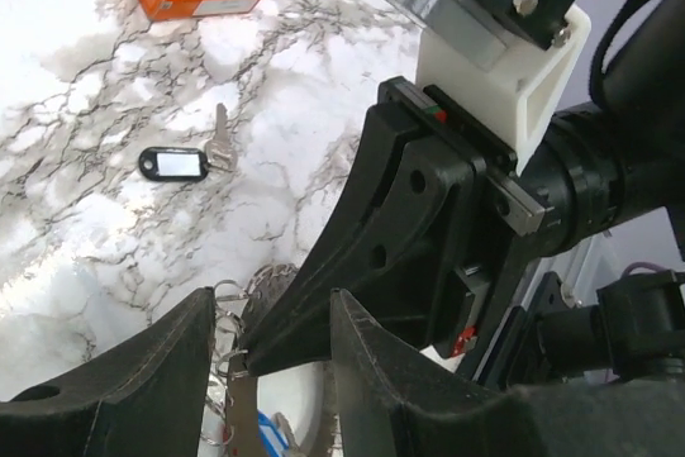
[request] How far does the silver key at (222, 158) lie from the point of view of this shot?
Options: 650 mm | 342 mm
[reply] 342 mm
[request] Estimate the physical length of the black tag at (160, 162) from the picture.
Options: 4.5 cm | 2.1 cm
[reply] 4.5 cm
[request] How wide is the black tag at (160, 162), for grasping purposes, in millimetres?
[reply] 20 mm
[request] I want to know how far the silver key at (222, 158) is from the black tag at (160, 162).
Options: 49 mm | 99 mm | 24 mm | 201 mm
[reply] 49 mm
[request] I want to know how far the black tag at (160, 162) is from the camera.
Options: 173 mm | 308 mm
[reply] 308 mm
